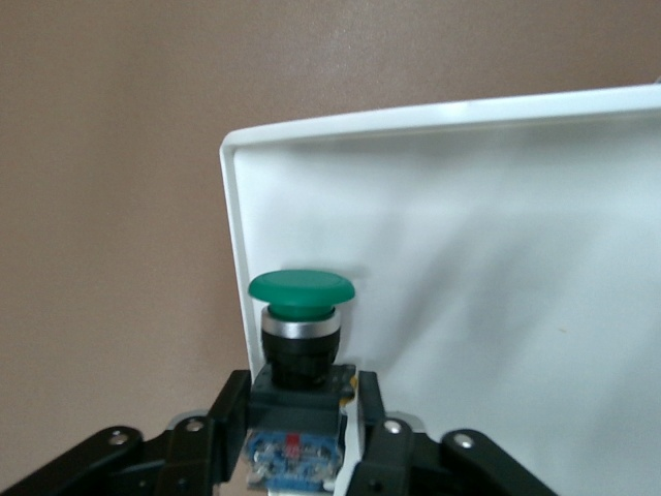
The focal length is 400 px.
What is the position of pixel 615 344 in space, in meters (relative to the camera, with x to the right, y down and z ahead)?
(0.118, 0.040, 0.165)

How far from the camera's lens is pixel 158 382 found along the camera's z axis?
283 mm

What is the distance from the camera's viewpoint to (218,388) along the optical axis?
0.909ft

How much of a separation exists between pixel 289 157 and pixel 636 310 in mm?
153

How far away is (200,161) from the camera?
0.791 feet

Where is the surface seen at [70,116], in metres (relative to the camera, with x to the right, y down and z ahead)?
(-0.162, -0.082, 0.244)

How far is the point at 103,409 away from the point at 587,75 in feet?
1.236

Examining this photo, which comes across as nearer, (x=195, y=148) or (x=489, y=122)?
(x=489, y=122)

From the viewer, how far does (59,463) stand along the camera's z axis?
0.101m

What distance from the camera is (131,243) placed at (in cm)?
25.8

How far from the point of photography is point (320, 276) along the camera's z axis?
15.9 cm

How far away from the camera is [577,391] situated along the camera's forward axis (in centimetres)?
17.4

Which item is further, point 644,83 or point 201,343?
point 201,343

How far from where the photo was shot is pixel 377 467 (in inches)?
3.67

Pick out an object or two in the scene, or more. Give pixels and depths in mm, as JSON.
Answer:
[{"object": "button", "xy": [300, 309], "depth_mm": 144}]

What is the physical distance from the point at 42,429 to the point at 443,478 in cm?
33.7

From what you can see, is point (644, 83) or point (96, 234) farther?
point (96, 234)

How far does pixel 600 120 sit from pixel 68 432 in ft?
1.280
